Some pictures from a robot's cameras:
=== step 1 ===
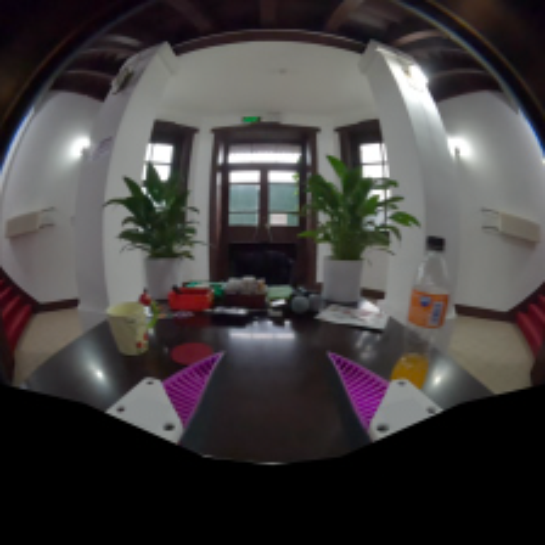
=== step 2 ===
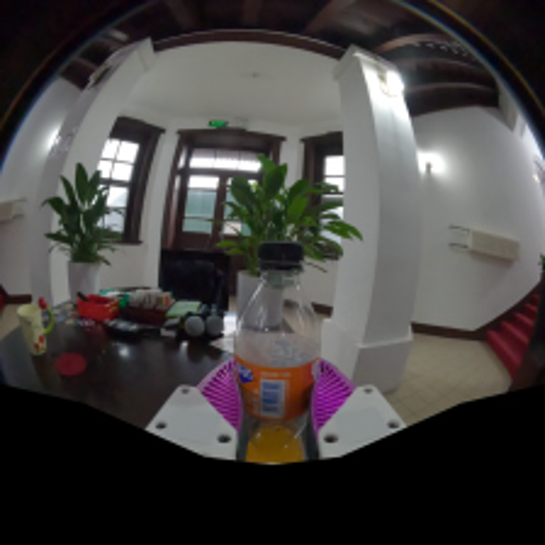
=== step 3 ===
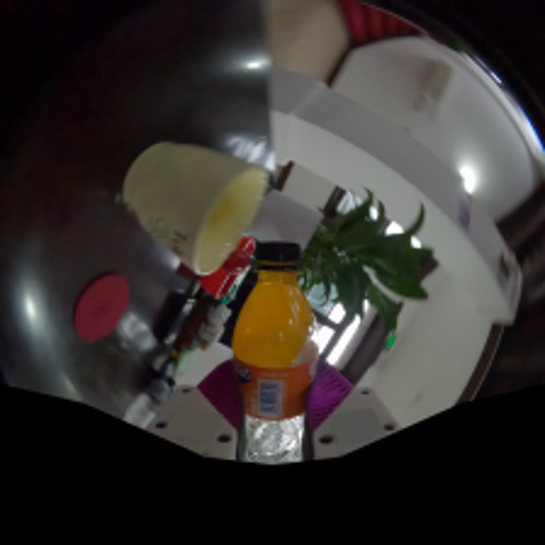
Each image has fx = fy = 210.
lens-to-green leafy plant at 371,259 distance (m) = 0.5
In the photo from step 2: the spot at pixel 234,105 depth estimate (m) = 2.7
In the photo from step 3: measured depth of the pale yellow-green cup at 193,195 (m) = 0.1
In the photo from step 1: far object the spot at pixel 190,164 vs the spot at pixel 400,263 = spot at pixel 190,164
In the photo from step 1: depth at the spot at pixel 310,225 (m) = 3.6
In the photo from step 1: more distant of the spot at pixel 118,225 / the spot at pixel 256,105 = spot at pixel 256,105
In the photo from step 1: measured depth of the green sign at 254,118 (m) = 3.1
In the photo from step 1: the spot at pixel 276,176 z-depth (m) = 3.7
